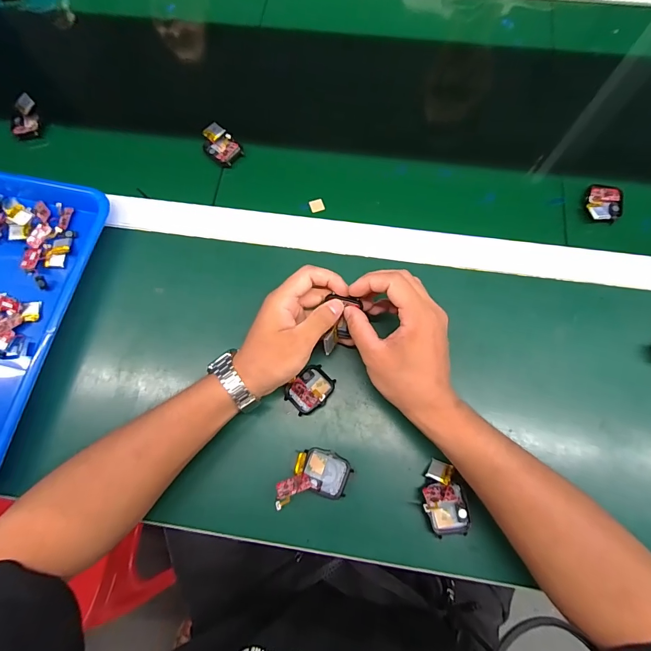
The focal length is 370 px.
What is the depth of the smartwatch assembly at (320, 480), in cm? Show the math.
Edges: (276, 484), (346, 484)
Physical size ≈ 6.5 cm
Size in the image = 346 − 276 = 70 px
Distance = focal length × physical size / size in the image = 370 × 6.5 / 70 = 34.4 cm
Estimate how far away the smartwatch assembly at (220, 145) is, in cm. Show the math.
Edges: (204, 128), (234, 162)
Physical size ≈ 5.6 cm
Size in the image = √((234 − 204)² + (162 − 128)²) = 45 px
Distance = focal length × physical size / size in the image = 370 × 5.6 / 45 = 46.0 cm
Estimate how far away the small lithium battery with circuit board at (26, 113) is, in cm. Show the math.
Edges: (25, 92), (25, 140)
Physical size ≈ 6.3 cm
Size in the image = 140 − 92 = 48 px
Distance = focal length × physical size / size in the image = 370 × 6.3 / 48 = 48.6 cm
